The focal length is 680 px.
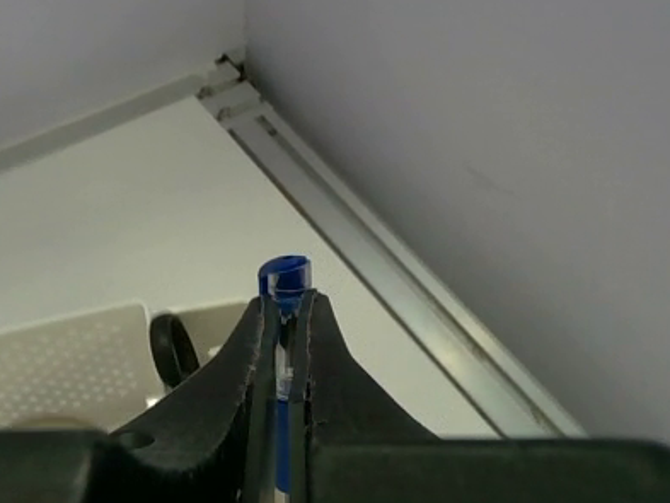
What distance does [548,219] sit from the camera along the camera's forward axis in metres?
0.372

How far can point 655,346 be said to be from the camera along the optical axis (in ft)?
1.158

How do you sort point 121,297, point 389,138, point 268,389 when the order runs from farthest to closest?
point 389,138, point 121,297, point 268,389

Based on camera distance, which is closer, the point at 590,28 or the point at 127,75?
the point at 590,28

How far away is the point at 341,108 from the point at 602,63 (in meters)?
0.222

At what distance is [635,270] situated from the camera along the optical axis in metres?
0.339

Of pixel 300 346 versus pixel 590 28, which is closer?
pixel 300 346

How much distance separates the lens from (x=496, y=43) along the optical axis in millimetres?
342

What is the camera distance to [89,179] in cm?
46.7

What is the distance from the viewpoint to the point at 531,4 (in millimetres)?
313

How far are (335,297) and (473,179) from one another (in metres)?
0.113

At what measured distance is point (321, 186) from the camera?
49.9 cm

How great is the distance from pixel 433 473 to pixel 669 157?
301 millimetres

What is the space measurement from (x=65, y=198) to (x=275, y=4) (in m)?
0.209

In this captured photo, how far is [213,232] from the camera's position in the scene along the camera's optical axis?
45.0cm

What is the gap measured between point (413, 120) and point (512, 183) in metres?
0.081

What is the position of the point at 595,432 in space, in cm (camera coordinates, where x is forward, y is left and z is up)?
(42.4, -16.1, -11.2)

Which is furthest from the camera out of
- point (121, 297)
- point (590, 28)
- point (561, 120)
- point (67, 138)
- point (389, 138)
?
point (67, 138)

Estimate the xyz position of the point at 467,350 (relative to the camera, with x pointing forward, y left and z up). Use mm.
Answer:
(427, -83, -62)

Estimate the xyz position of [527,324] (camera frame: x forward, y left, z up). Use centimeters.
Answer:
(42.8, -12.1, -4.6)

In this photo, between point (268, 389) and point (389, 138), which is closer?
point (268, 389)

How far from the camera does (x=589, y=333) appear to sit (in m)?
0.388

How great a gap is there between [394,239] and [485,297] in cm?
7.4
